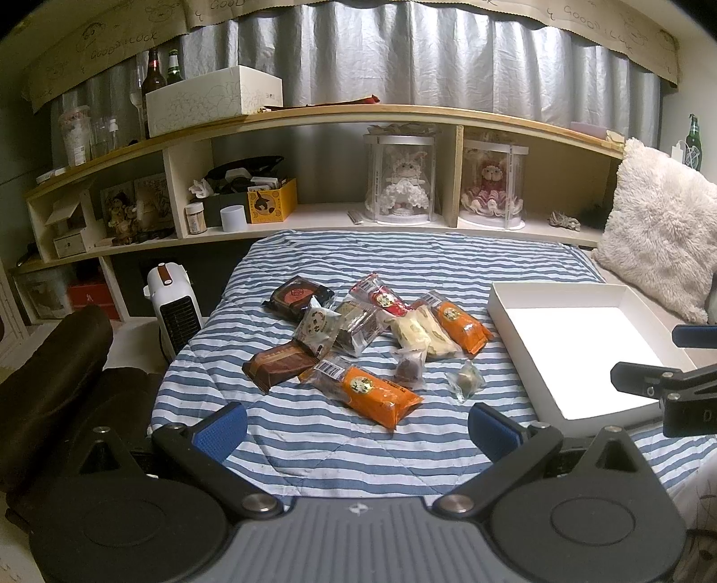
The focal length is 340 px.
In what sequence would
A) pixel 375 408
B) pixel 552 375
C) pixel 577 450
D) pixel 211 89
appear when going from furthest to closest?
pixel 211 89
pixel 552 375
pixel 375 408
pixel 577 450

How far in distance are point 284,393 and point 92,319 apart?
456 mm

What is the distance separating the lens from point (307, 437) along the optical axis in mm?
322

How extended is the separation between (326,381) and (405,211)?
1.794 feet

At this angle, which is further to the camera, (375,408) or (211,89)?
(211,89)

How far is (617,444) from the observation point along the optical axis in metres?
0.070

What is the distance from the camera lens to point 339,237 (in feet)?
2.329

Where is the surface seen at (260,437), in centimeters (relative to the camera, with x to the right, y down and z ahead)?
(-9.8, 11.1, 31.6)

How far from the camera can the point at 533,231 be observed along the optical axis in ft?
2.502

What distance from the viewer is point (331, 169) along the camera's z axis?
0.950 metres

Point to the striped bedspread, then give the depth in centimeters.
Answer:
(314, 431), 32.7 centimeters

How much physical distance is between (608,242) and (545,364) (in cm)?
50.6

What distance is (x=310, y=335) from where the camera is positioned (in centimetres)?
41.9

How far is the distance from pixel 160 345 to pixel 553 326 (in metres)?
0.911

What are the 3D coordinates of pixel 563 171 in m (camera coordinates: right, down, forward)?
(0.672, -0.511, 0.854)

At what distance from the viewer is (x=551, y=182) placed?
0.882 metres

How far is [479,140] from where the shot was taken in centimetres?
66.7

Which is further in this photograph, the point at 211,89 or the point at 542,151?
the point at 542,151
